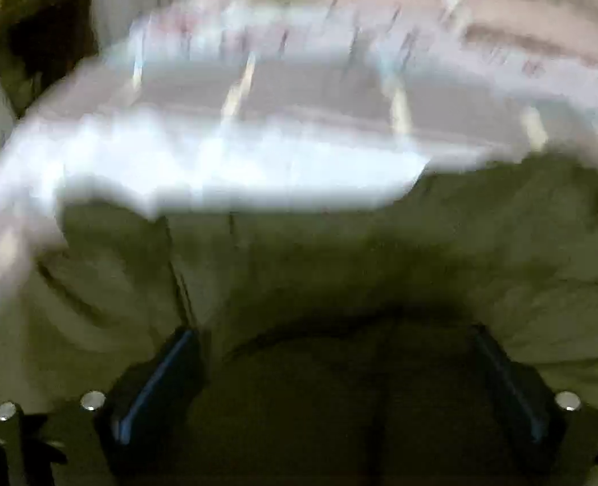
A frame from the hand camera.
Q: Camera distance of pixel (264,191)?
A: 32.3 cm.
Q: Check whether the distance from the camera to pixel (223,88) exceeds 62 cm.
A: No.
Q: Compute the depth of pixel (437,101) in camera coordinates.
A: 42.9 cm.
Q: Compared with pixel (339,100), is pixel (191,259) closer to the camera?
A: Yes.
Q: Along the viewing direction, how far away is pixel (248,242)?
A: 13.4 cm.
